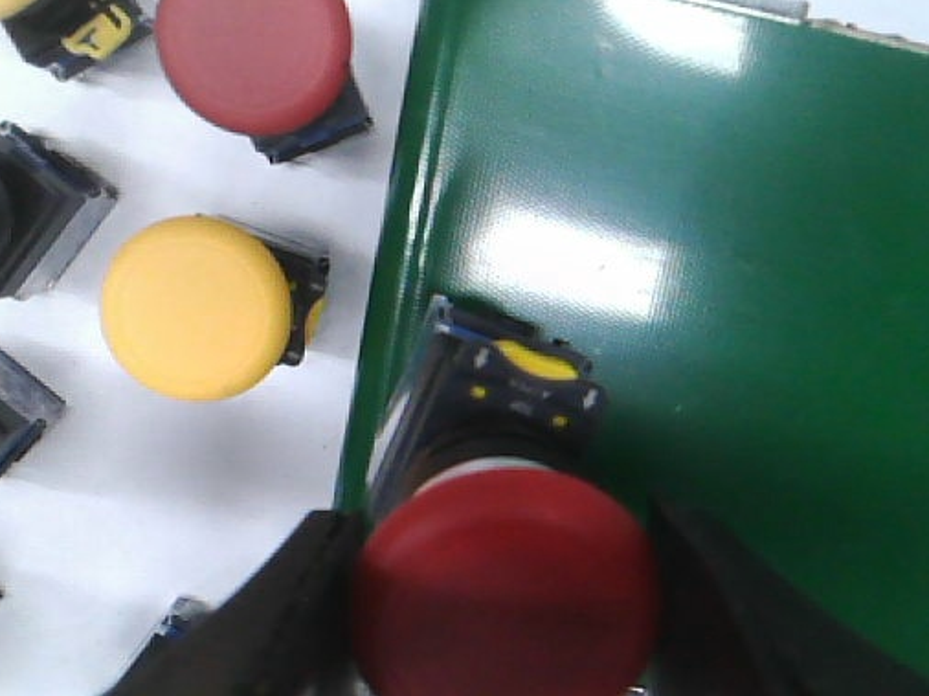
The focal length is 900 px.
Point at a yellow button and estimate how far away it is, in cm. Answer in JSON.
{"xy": [195, 292], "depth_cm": 18.6}
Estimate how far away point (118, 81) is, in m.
0.248
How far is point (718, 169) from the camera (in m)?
0.193
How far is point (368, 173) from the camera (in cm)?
25.5
